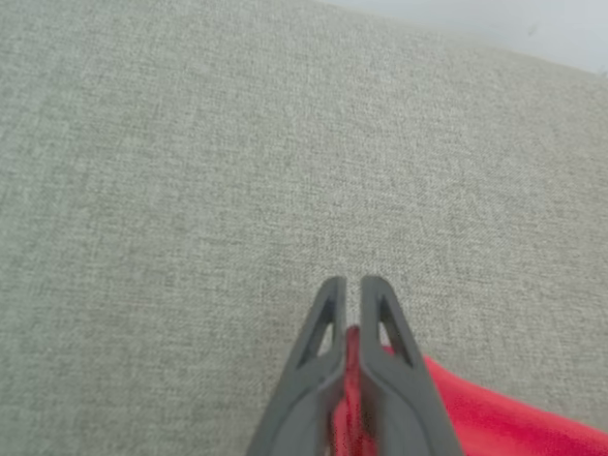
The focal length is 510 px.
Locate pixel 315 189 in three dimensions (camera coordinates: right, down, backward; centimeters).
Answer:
(0.3, -1.2, -15.3)

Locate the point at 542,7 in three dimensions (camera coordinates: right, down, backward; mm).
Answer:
(180, -168, -369)

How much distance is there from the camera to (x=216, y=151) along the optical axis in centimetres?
15.3

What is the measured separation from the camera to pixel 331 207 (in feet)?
0.494

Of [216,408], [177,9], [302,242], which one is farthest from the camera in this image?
[177,9]

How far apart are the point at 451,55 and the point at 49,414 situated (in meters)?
0.188

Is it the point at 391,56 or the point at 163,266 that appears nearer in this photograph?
the point at 163,266

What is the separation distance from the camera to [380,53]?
0.198 metres

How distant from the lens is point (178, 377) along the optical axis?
11.7 cm

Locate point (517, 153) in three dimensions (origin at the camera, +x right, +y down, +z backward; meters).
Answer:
(0.080, -0.028, -0.183)

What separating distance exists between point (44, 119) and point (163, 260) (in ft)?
0.184

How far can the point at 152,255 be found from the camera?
5.17 inches

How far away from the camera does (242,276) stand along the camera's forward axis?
0.133 metres

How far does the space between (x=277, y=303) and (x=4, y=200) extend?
7.4cm

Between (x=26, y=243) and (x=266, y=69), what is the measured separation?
0.095m

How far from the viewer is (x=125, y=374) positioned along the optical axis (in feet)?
0.379

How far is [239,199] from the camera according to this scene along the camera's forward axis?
14.5 cm

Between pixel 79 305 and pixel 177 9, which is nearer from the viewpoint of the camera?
pixel 79 305

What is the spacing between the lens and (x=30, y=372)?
11.2 cm

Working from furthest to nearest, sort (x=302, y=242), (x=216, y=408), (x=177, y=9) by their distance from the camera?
(x=177, y=9) > (x=302, y=242) > (x=216, y=408)

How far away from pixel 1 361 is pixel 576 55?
44.7 centimetres

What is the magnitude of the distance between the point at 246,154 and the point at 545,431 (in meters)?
0.113

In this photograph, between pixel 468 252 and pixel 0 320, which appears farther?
pixel 468 252
